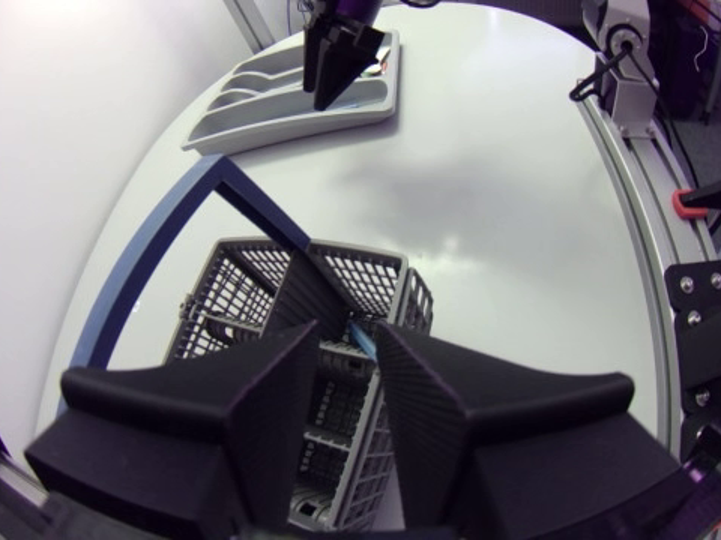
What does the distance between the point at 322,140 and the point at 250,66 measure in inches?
13.80

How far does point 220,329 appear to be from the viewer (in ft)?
0.767

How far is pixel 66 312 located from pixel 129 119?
0.484 meters

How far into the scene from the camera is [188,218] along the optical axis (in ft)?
0.415

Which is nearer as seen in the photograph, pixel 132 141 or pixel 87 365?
pixel 87 365

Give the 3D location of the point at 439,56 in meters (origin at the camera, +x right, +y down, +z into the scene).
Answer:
(0.139, -0.362, 0.489)

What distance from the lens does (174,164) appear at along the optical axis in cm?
58.5

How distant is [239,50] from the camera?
3.289ft

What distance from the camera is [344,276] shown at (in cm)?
23.8

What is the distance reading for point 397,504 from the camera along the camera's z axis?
0.220 meters

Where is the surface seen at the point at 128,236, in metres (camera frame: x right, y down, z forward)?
(-0.425, -0.055, 0.519)

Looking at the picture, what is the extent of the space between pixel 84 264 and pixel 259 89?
0.530m

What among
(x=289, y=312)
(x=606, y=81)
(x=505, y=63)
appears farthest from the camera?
(x=505, y=63)

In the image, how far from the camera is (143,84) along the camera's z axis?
0.655m

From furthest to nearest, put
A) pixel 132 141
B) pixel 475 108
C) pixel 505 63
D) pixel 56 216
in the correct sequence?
pixel 132 141
pixel 56 216
pixel 505 63
pixel 475 108

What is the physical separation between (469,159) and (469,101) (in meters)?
0.119

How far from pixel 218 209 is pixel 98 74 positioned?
547 mm

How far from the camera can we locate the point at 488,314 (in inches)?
10.82

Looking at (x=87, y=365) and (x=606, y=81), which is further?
(x=606, y=81)

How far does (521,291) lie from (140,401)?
0.291m

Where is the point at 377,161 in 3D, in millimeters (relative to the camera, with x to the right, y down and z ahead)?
(22, -133, 402)

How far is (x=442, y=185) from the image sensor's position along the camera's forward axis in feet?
1.163

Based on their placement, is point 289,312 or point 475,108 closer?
point 289,312
